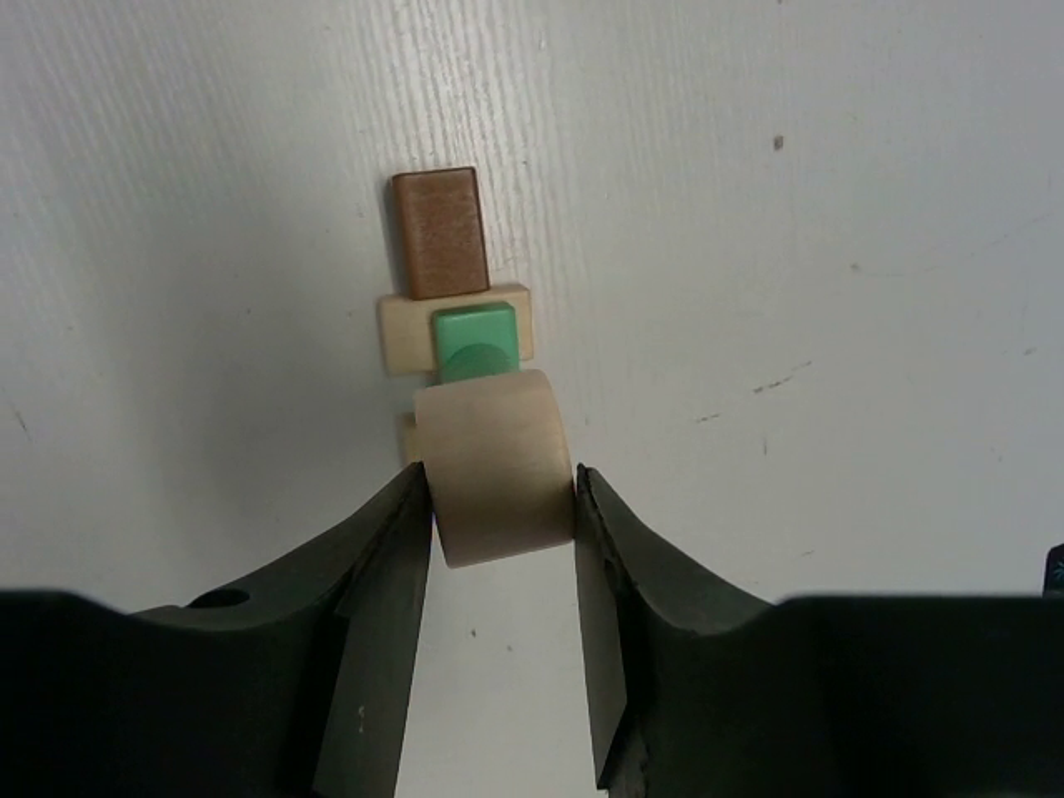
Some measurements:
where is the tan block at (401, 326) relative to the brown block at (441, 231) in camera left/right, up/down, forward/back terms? 1.8 centimeters left, then 3.1 centimeters down, then 2.0 centimeters forward
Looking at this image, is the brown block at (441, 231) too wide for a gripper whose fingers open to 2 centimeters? yes
